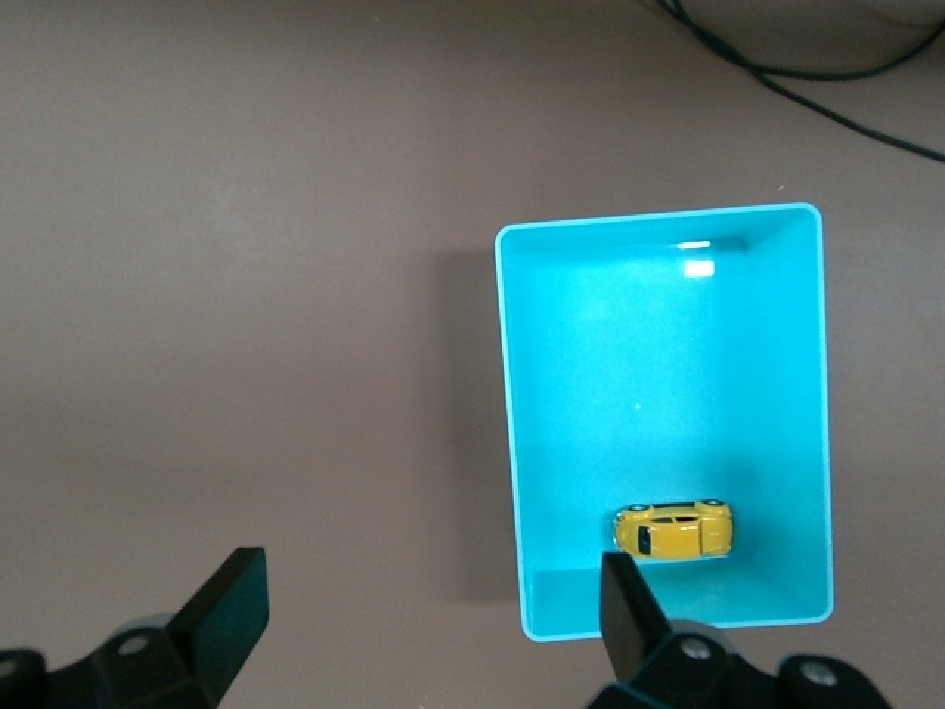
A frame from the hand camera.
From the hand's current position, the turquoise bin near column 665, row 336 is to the right.
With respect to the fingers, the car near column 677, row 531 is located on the right.
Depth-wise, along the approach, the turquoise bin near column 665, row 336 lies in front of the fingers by 36 centimeters.
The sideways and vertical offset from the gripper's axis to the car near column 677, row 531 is 19 centimeters right and 13 centimeters down.
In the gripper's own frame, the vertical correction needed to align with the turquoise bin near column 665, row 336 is 4 centimeters up.
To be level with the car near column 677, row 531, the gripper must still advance 32 centimeters.
